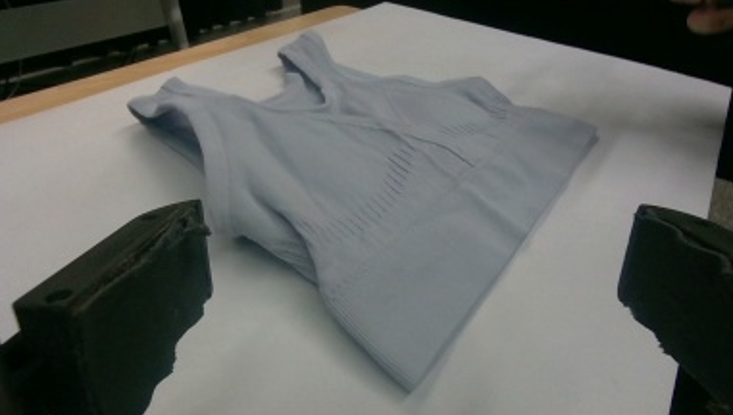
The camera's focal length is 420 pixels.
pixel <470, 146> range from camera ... 31.0 cm
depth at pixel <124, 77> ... 48.1 cm
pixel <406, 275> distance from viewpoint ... 22.3 cm
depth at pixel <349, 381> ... 19.2 cm
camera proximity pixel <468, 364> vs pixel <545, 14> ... pixel <468, 364>
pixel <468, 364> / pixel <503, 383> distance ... 1.7 cm
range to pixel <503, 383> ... 19.3 cm
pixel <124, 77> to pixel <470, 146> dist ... 41.1 cm
